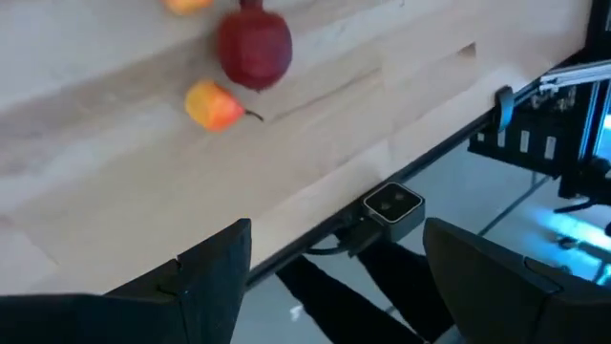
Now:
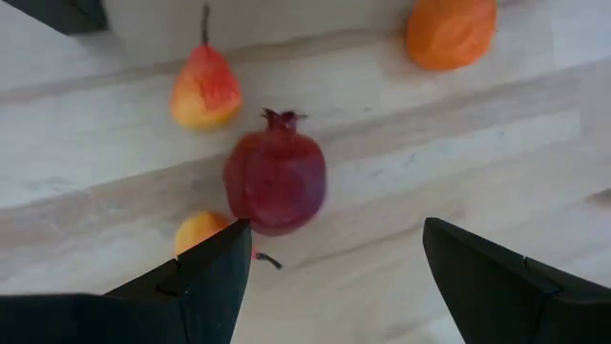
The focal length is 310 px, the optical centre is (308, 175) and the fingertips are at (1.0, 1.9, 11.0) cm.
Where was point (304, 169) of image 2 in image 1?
[278, 36]
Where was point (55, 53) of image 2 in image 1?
out of view
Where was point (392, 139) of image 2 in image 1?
[327, 13]
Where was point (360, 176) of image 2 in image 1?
[307, 45]
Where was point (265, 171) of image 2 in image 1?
[250, 39]
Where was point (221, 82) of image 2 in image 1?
out of view
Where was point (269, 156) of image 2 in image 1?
[251, 26]
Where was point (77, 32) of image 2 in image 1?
out of view
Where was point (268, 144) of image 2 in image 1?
[247, 17]
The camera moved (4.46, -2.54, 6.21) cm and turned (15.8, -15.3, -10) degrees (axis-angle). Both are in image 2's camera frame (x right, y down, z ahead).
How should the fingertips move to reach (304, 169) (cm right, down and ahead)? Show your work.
Match in image 1: (278, 36)
Lens distortion: small
Without the rotation = (278, 36) rotated by (-15.8, 15.3, 10) degrees = (377, 132)
Parallax in x = 377 - 304 = 73 px
Pixels from centre = 377 - 308 = 69 px
Depth = (focal length * move right - pixels from centre * move ahead) / parallax = (310 * 4.46 - 69 * 6.21) / 73 = (1382.6 - 428.49) / 73 = 954.11 / 73 = 13.1 cm
Right of the camera = (x - centre x) * depth / focal length = (304 - 308) * 13.1 / 310 = -0.2 cm
Down from the camera = (y - centre y) * depth / focal length = (169 - 175) * 13.1 / 310 = -0.3 cm
Offset = (right, down, depth) - fingertips = (-0.2, -0.3, 13.1) - (1.0, 1.9, 11.0) = (-1.2, -2.2, 2.1) cm
If I closed now, would that point be between the fingertips? no
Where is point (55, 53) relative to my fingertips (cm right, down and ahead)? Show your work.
Match in image 1: out of view, so can't triangulate
Estimated depth ~ 13.0 cm
Right of the camera = (x - centre x) * depth / focal length = (55 - 308) * 13.0 / 310 = -10.6 cm
Down from the camera = (y - centre y) * depth / focal length = (53 - 175) * 13.0 / 310 = -5.1 cm
Offset = (right, down, depth) - fingertips = (-10.6, -5.1, 13.0) - (1.0, 1.9, 11.0) = (-11.6, -7.0, 2.0) cm
If I closed now, would that point be between the fingertips? no
